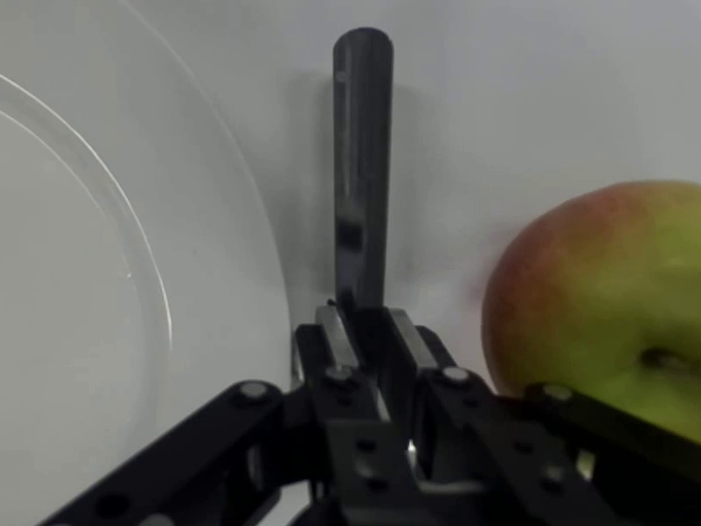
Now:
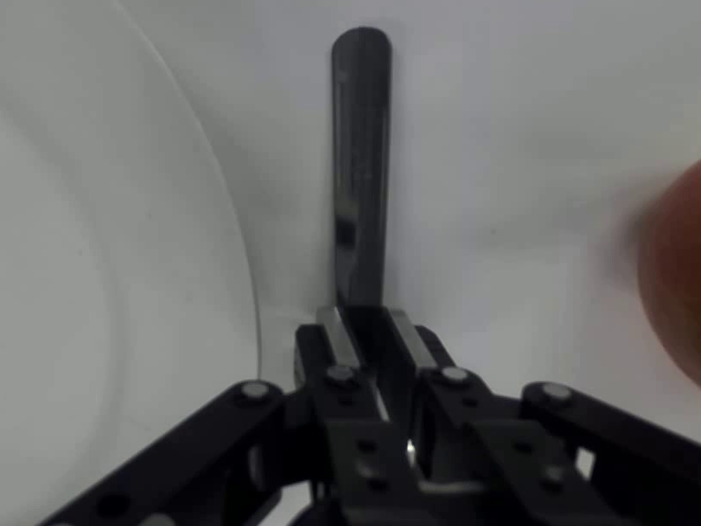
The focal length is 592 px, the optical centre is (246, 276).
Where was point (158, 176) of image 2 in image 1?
[107, 203]
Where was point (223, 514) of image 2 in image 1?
on the gripper
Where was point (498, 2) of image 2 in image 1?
[419, 60]
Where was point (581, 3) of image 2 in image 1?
[491, 66]
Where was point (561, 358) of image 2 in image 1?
hidden
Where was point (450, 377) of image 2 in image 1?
on the gripper
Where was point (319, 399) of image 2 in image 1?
on the gripper
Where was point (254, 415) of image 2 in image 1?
on the gripper
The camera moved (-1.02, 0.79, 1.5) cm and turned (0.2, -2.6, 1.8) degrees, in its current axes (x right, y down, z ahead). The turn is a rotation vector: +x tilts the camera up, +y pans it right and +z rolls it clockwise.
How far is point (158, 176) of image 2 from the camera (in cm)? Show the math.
Same point in image 1: (107, 203)
Lens distortion: small
With the camera's turn undone = (107, 203) rotated by (-0.2, 2.6, -1.8) degrees = (133, 210)
Disparity in y = 210 - 176 = 34 px
Pixels from centre = 210 - 276 = -66 px
Depth = (focal length * move down - pixels from centre * move ahead) / disparity = (592 * 0.79 - (-66) * 1.5) / 34 = (467.68 - (-99)) / 34 = 566.68 / 34 = 16.7 cm
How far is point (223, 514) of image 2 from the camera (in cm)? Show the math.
Same point in image 1: it moves with the camera, so can't triangulate
Estimated depth: about 10.4 cm
